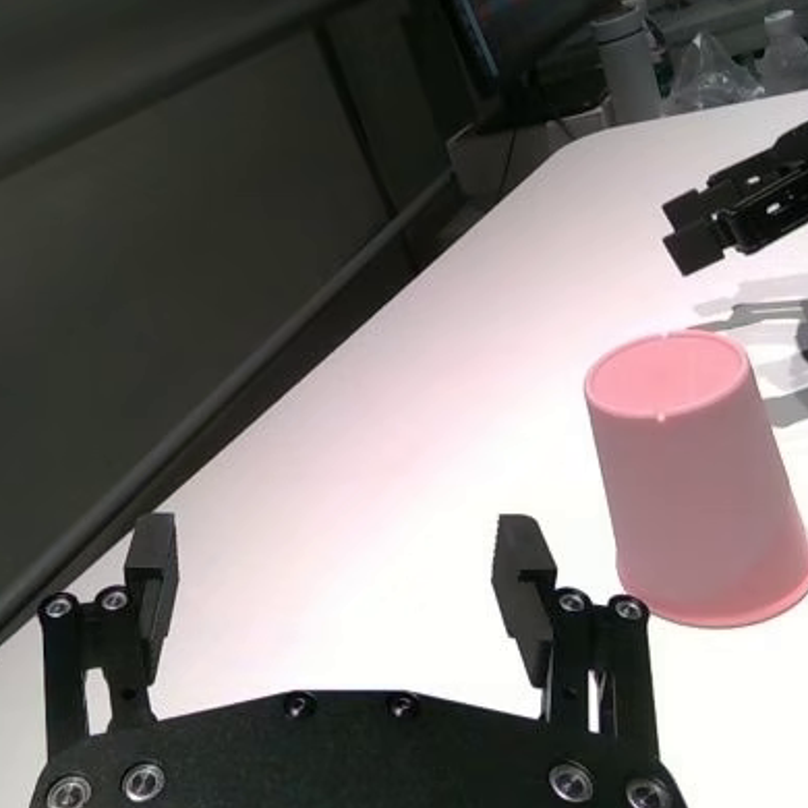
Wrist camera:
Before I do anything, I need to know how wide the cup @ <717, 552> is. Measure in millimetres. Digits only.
56
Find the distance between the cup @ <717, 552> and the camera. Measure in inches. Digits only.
10.0
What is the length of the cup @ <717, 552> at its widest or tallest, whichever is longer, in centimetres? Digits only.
9.9
